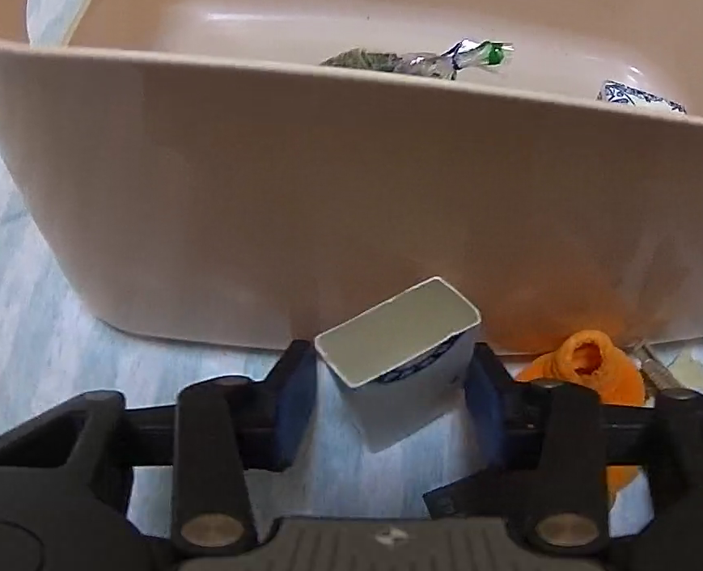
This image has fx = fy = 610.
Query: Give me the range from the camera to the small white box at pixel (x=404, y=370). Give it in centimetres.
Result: 12.4 centimetres
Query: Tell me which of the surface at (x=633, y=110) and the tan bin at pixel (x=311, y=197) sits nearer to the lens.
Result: the surface at (x=633, y=110)
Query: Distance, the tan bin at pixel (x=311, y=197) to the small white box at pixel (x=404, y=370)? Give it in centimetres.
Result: 4.0 centimetres
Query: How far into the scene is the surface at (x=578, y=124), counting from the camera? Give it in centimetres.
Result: 9.3 centimetres
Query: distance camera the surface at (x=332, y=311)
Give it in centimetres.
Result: 15.6 centimetres
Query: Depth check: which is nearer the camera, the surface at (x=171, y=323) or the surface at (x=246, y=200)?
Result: the surface at (x=246, y=200)
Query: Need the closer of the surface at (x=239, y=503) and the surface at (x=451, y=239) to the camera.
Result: the surface at (x=239, y=503)
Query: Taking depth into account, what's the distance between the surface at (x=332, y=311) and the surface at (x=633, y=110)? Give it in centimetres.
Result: 9.1 centimetres
